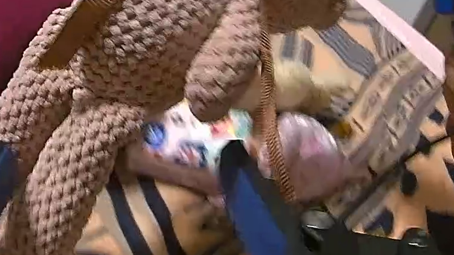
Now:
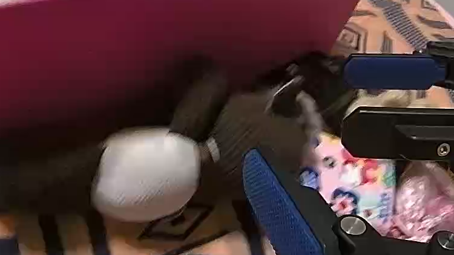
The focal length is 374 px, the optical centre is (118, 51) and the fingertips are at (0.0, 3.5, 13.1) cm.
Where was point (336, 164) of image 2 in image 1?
[185, 121]
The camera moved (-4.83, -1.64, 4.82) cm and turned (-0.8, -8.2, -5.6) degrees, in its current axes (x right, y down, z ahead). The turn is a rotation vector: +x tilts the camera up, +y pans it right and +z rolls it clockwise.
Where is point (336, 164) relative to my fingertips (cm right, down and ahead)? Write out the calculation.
In image 1: (185, 121)
Lens distortion: too large to triangulate
Estimated depth ≈ 17.6 cm
Right of the camera ≈ 12.2 cm
Down from the camera ≈ 6.3 cm
From the fingertips = (right, down, depth) - fingertips = (12.2, 6.3, 17.6) - (0.0, 3.5, 13.1) = (12.2, 2.8, 4.5) cm
Is that point where the fingertips would close? no
